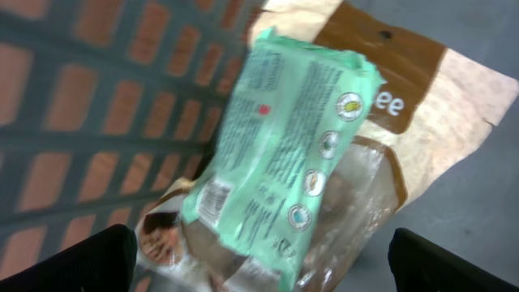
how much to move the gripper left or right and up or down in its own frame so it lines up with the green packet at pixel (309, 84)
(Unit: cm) Right: 2.4 centimeters, then up: 4.3 centimeters
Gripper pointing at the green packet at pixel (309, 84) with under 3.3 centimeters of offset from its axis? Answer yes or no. No
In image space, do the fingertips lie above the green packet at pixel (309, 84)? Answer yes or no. No
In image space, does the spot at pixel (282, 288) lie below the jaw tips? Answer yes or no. Yes
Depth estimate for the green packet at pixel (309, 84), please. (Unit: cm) Around 12.5 centimeters
